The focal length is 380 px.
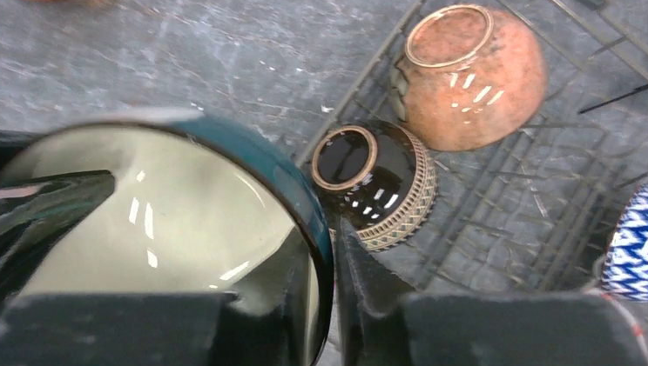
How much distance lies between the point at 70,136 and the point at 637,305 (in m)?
0.524

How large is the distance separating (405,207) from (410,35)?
0.143 meters

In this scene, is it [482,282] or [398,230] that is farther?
[482,282]

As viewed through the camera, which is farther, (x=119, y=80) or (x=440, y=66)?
(x=119, y=80)

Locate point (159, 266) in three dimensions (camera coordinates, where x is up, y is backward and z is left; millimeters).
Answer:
(-34, -152, 66)

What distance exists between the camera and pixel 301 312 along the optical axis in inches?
3.85

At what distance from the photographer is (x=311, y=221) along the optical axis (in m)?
0.123

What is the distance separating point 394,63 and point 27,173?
271 mm

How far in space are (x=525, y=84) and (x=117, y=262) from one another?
27.9 cm

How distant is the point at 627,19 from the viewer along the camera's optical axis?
0.427m

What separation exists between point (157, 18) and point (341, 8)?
0.177 meters

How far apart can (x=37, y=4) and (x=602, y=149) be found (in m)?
0.580

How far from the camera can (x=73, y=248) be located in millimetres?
134

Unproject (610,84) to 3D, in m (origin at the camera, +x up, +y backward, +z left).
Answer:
(0.111, -0.416, -0.322)

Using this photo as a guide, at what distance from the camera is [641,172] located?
0.412 metres

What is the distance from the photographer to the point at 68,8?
1.118ft

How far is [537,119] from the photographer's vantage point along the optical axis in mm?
399

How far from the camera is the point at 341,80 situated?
14.67 inches

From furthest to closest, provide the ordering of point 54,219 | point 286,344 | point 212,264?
point 212,264 > point 54,219 > point 286,344

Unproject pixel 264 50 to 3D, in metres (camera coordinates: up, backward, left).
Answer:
(0.128, -0.364, 0.057)

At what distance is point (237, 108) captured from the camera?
355 millimetres

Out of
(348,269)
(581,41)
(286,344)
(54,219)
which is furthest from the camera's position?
(581,41)

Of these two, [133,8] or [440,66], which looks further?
[133,8]
